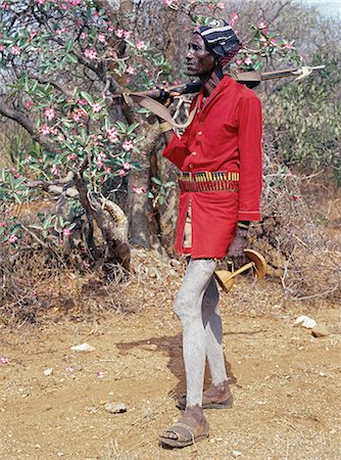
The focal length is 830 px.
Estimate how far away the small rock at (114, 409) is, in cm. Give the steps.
Edges: (104, 408), (127, 408)
True size ≈ 11.0 cm
Apparent size = 127 - 104 = 23 px
Distance from the camera = focal length * true size / apparent size = 830 * 11.0 / 23 = 397.0 cm
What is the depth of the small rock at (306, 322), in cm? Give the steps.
Edges: (294, 320), (316, 325)
True size ≈ 15.3 cm
Apparent size = sqrt((316 - 294)^2 + (325 - 320)^2) = 23 px
Distance from the camera = focal length * true size / apparent size = 830 * 15.3 / 23 = 552.1 cm
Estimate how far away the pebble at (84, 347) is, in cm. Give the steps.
Edges: (70, 347), (94, 347)
True size ≈ 14.3 cm
Apparent size = 94 - 70 = 24 px
Distance from the camera = focal length * true size / apparent size = 830 * 14.3 / 24 = 494.5 cm
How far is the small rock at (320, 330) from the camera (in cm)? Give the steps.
Edges: (311, 331), (328, 331)
True size ≈ 11.2 cm
Apparent size = 328 - 311 = 17 px
Distance from the camera = focal length * true size / apparent size = 830 * 11.2 / 17 = 546.8 cm
